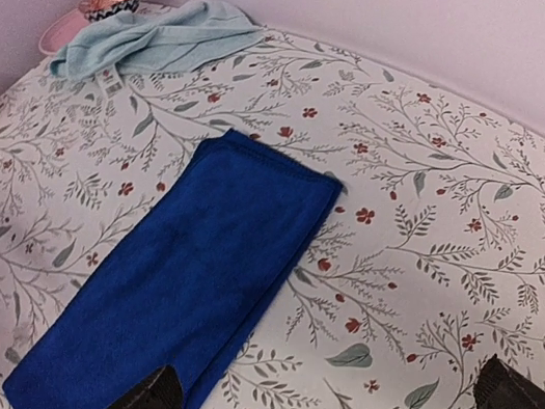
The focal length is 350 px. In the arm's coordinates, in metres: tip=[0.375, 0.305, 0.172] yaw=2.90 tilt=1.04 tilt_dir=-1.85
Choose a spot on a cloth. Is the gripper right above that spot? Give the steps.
Cloth: pixel (179, 296)
Spot straight below the gripper: (315, 406)
Offset right in the picture ≈ -0.105 m
Offset up in the picture ≈ 0.077 m
Picture right, in the arm's axes = (cos(yaw), sin(yaw)) = (cos(2.90), sin(2.90)) = (-0.971, 0.239)
Picture up, in the arm's axes = (-sin(yaw), cos(yaw)) = (-0.239, -0.971)
Move = offset right × picture right + offset up × picture up = -0.105 × (-0.971, 0.239) + 0.077 × (-0.239, -0.971) = (0.084, -0.100) m
Target = tip + move = (0.375, 0.305) + (0.084, -0.100) = (0.459, 0.205) m
Length of the move = √(0.084² + (-0.100)²) = 0.131 m
Lined up (within 0.02 m)? 0.131 ≥ 0.02, so no
